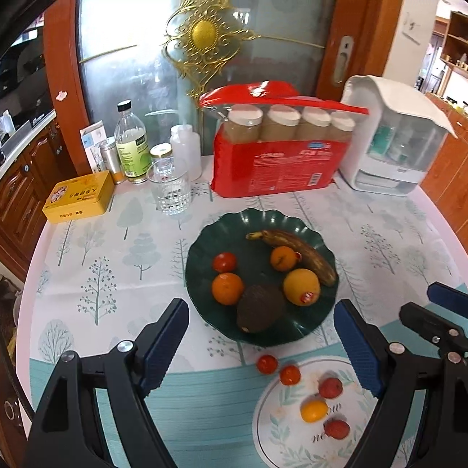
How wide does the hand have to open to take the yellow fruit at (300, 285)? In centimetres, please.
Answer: My estimate is 5.4cm.
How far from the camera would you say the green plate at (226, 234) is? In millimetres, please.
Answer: Looks like 386mm.
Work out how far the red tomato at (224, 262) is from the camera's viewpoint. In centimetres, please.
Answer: 33.5cm or so.
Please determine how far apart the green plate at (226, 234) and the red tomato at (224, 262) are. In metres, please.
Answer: approx 0.068m
